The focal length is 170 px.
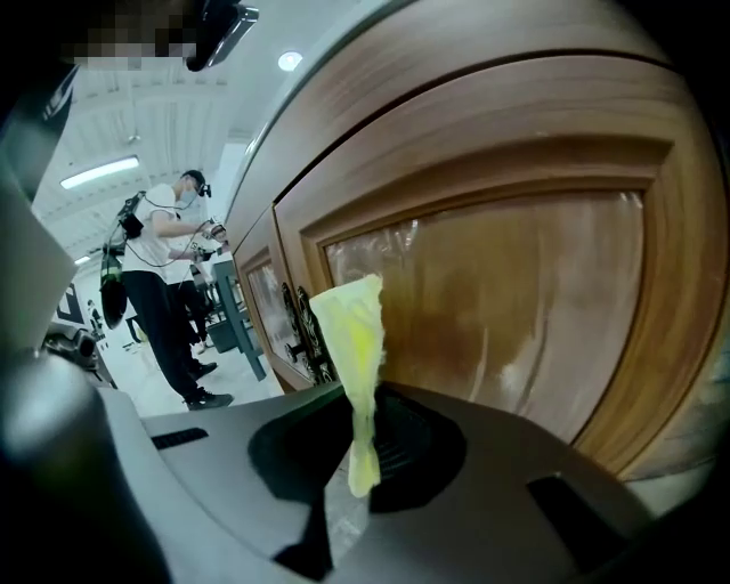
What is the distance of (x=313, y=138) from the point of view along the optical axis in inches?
3.44

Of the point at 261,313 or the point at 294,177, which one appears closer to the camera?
the point at 294,177

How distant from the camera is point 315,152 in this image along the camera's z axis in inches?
3.56

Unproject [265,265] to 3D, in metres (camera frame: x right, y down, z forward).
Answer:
(-0.133, -0.039, 0.213)

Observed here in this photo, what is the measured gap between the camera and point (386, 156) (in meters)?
0.066

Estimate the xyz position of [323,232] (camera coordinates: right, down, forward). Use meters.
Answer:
(-0.027, -0.042, 0.111)

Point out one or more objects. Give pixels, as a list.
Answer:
- person (159,290)

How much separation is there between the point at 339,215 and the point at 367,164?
0.108 feet

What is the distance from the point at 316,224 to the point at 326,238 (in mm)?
13

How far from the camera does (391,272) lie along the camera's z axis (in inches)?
3.61

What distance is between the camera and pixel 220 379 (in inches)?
38.94

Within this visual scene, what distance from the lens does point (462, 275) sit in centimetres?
6.8

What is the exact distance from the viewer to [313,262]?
0.127 meters

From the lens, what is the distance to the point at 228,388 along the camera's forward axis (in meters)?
0.881

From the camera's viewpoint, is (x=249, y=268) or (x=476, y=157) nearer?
(x=476, y=157)

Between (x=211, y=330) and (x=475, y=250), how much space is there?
2.134m

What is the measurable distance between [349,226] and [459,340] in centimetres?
8.6
